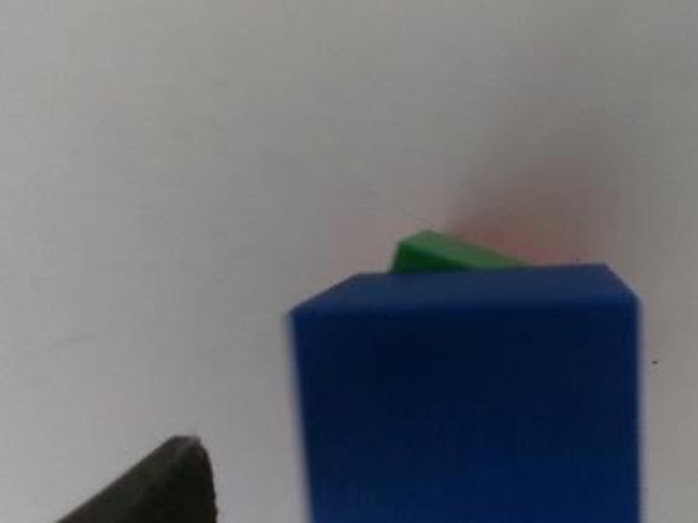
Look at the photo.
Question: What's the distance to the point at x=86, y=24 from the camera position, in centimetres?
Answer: 26.4

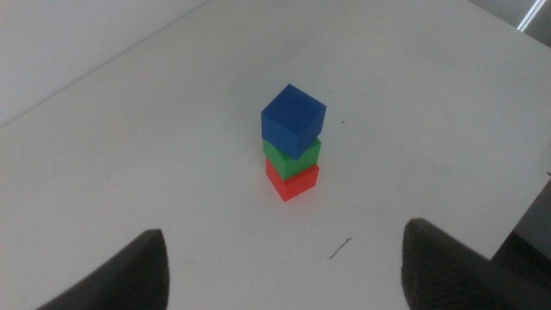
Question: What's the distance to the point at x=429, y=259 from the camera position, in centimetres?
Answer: 10.1

